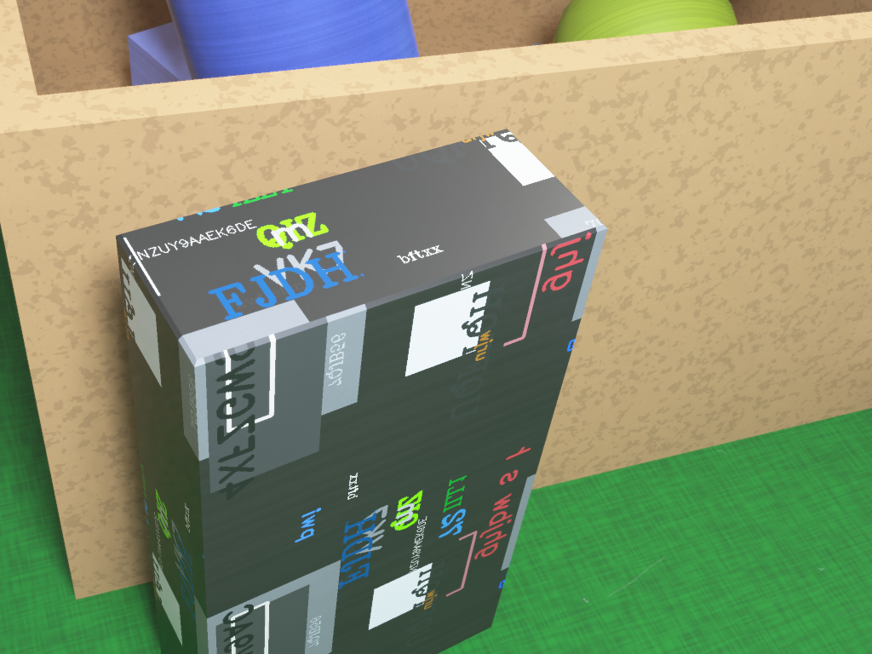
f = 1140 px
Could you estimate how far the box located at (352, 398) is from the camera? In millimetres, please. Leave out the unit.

228

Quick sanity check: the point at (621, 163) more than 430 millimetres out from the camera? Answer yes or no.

no

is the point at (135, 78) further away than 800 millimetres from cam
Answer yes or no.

no

